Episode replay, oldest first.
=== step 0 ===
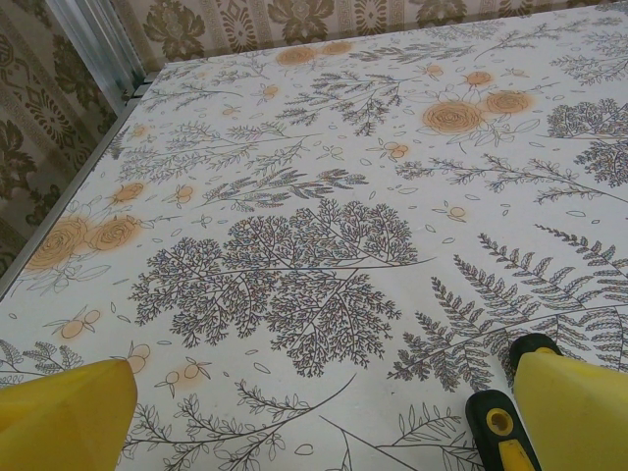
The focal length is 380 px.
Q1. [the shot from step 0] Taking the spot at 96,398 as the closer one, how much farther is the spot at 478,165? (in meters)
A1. 0.152 metres.

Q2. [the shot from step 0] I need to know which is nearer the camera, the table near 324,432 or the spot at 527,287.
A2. The table near 324,432.

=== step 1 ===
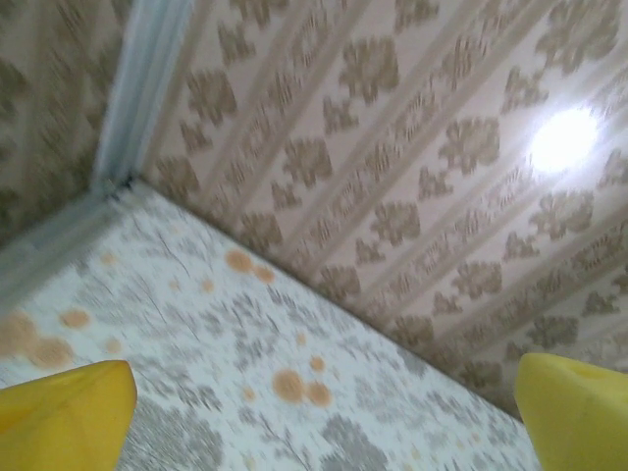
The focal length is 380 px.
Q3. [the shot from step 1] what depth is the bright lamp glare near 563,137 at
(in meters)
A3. 0.403 metres.

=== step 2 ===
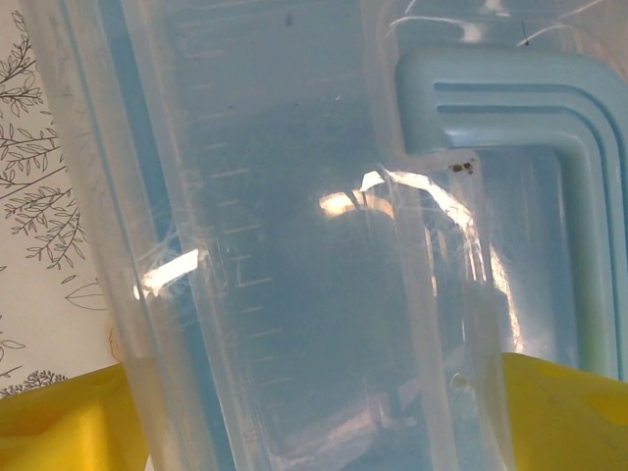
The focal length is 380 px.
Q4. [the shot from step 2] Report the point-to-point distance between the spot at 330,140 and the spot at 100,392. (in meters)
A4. 0.151 metres.

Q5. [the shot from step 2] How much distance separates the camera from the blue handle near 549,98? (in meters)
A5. 0.207 metres.

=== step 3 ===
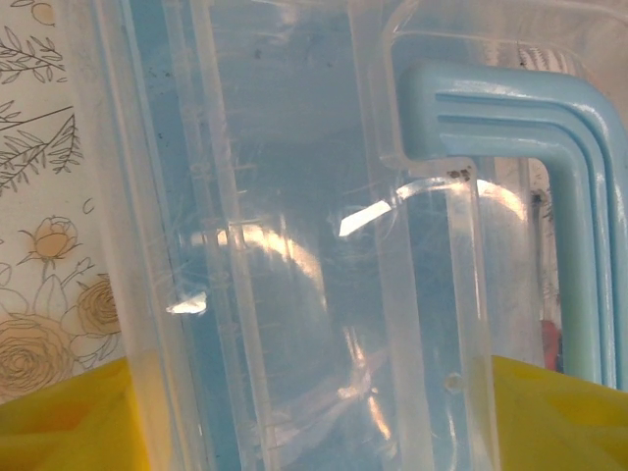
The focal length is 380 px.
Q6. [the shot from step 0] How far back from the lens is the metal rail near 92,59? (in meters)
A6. 0.407 metres.

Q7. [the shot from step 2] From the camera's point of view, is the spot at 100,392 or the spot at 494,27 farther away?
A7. The spot at 494,27.

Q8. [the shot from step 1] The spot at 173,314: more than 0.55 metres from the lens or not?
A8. No.

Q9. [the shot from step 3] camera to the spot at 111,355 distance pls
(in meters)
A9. 0.184 metres.

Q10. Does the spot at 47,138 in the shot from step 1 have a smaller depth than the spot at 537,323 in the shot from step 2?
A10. No.

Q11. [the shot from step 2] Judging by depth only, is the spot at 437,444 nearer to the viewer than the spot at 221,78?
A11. No.

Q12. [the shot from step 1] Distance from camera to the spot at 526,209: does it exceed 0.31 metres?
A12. Yes.

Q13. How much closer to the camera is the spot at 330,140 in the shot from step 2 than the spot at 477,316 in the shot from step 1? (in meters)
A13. 0.365 metres.

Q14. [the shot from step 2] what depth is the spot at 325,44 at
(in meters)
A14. 0.189 metres.

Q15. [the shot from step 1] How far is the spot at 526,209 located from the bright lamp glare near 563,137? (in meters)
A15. 0.090 metres.

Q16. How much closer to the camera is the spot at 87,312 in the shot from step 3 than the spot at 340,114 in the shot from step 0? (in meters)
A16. 0.114 metres.

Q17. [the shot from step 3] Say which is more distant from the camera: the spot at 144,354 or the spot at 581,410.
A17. The spot at 144,354.

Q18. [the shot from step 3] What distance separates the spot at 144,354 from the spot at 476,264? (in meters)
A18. 0.215 metres.

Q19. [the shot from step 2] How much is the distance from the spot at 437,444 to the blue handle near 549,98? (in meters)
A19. 0.202 metres.

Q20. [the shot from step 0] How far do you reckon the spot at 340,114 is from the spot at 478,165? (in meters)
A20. 0.112 metres.

